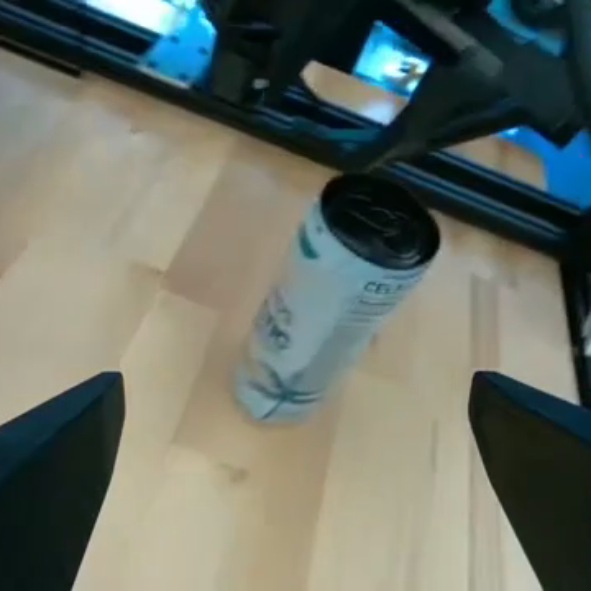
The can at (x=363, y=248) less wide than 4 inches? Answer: yes
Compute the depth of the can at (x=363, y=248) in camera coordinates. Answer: roughly 215 millimetres
